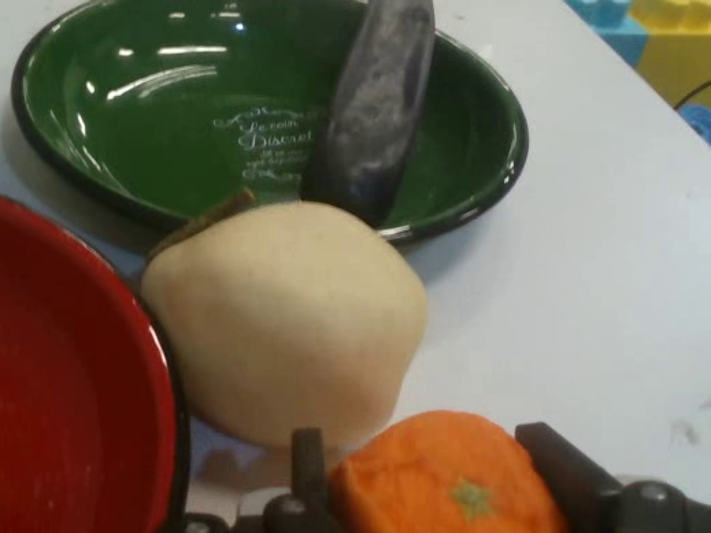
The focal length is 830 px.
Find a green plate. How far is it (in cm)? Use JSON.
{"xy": [167, 106], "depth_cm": 40.3}
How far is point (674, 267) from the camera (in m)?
0.36
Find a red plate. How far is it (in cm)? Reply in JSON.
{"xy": [13, 459], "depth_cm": 24.3}
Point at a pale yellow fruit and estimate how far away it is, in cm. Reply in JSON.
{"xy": [292, 314], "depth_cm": 21.7}
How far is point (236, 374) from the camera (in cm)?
23.0
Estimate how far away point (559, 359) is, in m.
0.31
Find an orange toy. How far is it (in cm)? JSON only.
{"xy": [444, 493], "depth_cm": 15.6}
